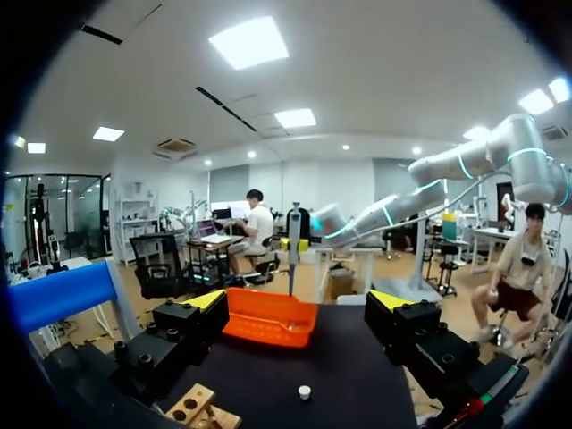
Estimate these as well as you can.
1. What's the z-distance of point 221,79 from the camera? (in feet) Roughly is fine.
5 feet.
2. Depth estimate for point 229,256, please. (in feet) Roughly is fine.
8 feet.
3. Let me know the depth of point 398,81. (in feet) Roughly is fine.
5 feet.
4. What is the distance between the camera and point 143,205? (in feet) Roughly is fine.
12 feet.
